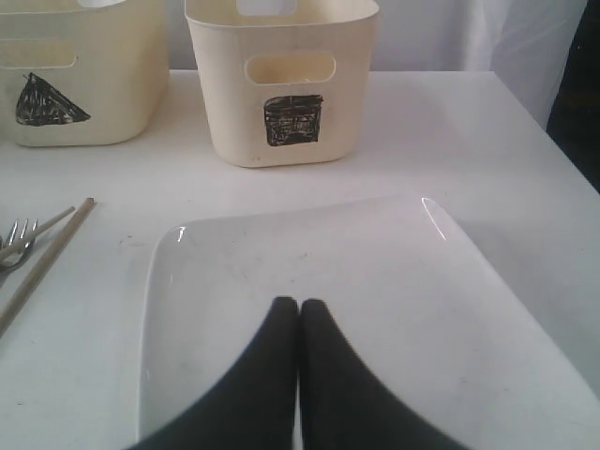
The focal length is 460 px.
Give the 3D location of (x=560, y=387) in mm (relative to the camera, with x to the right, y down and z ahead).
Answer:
(156, 109, 278)

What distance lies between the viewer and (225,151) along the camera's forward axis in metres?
0.493

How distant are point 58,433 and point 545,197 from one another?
435mm

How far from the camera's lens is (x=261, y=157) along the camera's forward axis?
0.485 meters

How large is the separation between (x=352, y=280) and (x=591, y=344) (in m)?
0.162

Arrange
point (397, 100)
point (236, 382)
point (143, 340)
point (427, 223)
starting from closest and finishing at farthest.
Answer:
point (236, 382), point (143, 340), point (427, 223), point (397, 100)

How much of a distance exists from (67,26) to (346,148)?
0.959 ft

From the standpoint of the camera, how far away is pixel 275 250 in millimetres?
386

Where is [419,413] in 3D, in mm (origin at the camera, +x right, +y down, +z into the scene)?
(16, 28, 61)

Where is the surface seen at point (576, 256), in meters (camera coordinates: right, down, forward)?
(0.224, 0.042, 0.376)

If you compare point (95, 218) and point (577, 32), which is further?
point (577, 32)

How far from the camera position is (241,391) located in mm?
69

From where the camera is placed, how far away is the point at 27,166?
509mm

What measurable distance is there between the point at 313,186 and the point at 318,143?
4.6 cm

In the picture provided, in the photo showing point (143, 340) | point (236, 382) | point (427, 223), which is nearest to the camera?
point (236, 382)

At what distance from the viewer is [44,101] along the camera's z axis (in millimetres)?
490

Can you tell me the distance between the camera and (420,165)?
498 millimetres

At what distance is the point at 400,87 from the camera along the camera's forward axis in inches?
26.47

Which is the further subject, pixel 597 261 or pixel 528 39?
pixel 528 39

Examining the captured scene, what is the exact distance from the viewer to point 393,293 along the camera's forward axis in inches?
13.62

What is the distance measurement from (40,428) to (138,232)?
180 millimetres

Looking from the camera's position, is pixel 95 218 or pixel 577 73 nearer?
pixel 95 218

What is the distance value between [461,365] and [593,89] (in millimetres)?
674
